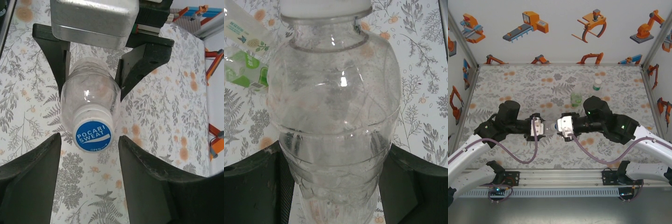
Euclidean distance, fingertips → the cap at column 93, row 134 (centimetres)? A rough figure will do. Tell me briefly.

Approximately 2 cm.

